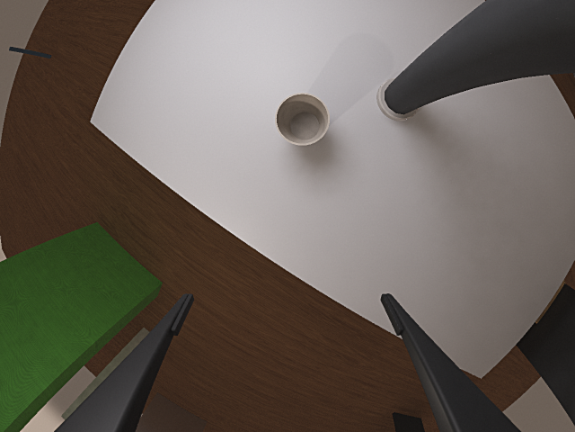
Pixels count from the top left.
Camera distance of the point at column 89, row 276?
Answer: Around 41.1 in.
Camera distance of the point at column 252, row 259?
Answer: Around 51.6 in.
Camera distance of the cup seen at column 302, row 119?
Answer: Around 17.3 in.
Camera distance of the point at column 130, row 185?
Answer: Around 51.7 in.
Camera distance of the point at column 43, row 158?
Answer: Around 55.5 in.
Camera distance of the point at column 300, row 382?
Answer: Around 60.1 in.
